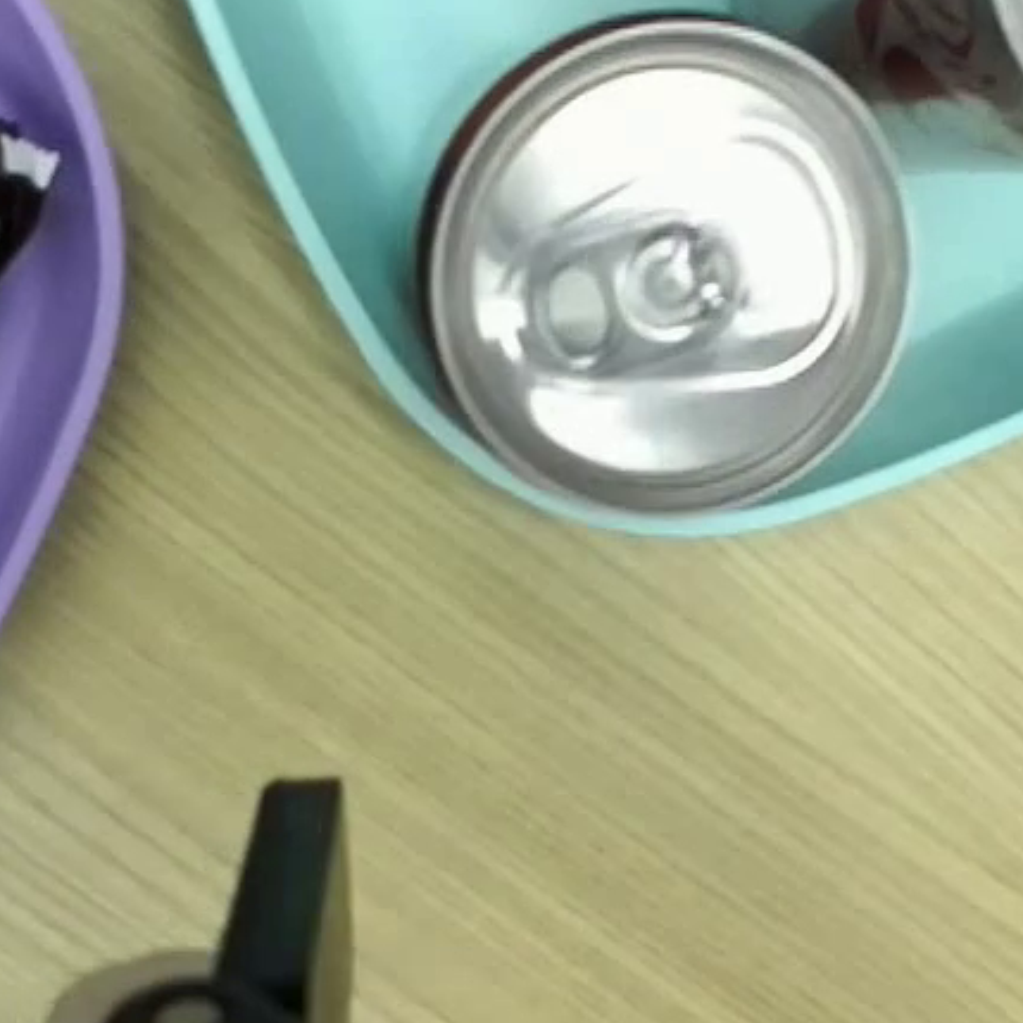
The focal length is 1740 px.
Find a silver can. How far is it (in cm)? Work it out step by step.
Pixel: (657, 217)
Edge pixels: (663, 17), (663, 515)
Apparent size = 515 − 17 = 498 px
Actual size ≈ 5.4 cm
Depth = focal length × actual size / apparent size = 1740 × 5.4 / 498 = 18.9 cm
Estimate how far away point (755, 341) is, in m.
0.192
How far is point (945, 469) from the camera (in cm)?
30.8
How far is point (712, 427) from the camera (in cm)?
19.5
